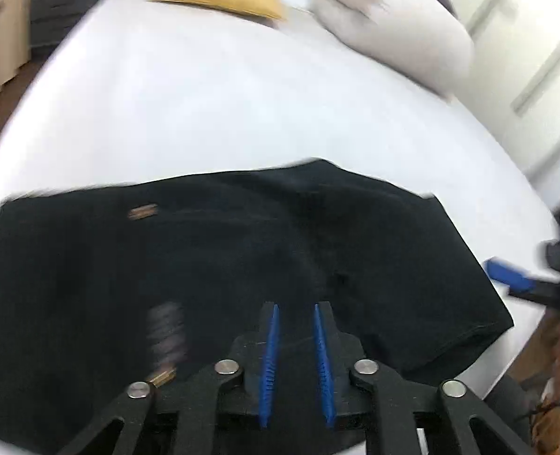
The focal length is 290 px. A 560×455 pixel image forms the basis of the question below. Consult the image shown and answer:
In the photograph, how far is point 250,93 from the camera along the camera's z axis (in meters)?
0.471

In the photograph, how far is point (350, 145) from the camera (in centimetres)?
48.5

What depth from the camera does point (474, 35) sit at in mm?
1564

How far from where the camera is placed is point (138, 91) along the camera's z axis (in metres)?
0.375

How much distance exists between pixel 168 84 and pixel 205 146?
16.7 cm

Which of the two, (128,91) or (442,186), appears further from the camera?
(442,186)

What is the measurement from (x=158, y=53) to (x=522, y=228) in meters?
0.993

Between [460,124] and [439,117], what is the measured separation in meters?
0.176

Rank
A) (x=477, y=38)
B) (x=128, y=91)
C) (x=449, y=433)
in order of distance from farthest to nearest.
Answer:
(x=477, y=38) > (x=128, y=91) > (x=449, y=433)

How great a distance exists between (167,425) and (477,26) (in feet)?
8.856

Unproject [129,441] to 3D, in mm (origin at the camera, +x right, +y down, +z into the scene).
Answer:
(-36, 48, 47)

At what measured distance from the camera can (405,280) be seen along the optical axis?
26.1 centimetres

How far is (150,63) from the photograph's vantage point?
0.435m

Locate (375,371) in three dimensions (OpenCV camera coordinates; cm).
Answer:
(2.6, 3.9, 7.1)

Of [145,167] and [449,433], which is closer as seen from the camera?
[449,433]

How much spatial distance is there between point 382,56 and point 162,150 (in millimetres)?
958

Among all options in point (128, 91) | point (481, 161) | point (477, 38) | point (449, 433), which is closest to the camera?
point (449, 433)

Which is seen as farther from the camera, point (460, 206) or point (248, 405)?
point (460, 206)

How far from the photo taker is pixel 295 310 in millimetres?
221

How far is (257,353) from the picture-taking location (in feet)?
0.280

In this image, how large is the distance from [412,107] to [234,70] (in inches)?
21.62

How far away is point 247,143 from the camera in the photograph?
0.381 m

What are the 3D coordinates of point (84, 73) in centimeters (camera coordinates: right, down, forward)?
(-33.2, -26.3, 36.3)
